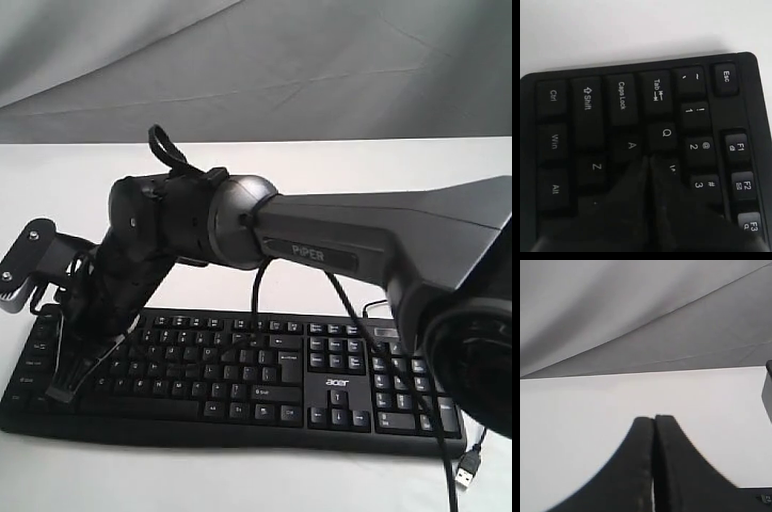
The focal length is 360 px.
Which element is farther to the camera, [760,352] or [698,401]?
[760,352]

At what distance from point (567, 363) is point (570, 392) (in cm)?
33.4

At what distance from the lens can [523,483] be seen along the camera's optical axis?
34.7cm

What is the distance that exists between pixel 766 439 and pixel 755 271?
0.427m

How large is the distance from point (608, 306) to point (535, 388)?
11.51 inches

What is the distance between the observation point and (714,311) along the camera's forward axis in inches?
27.85

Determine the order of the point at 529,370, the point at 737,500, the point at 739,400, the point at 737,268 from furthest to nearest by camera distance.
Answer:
the point at 529,370 → the point at 737,268 → the point at 739,400 → the point at 737,500

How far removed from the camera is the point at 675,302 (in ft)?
2.284

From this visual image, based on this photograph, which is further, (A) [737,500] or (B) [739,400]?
(B) [739,400]

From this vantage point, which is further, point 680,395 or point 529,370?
point 529,370

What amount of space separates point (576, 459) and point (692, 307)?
44.2 cm

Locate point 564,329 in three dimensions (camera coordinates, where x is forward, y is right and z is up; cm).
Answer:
(73.8, -16.9, 11.7)

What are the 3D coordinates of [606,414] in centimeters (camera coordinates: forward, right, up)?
(41.7, -4.6, -3.2)

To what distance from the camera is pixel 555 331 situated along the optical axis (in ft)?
2.431

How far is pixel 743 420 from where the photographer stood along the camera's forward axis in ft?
1.244

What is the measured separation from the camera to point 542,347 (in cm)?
75.9

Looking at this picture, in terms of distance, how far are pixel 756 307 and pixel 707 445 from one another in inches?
17.33

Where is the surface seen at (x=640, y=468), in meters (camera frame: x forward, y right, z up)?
(0.084, -0.001, -0.019)

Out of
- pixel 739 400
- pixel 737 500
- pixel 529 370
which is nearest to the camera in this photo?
pixel 737 500

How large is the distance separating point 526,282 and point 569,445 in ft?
1.413

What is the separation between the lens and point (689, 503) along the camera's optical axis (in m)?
0.067

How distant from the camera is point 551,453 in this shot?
0.376 m

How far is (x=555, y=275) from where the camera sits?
2.221 ft
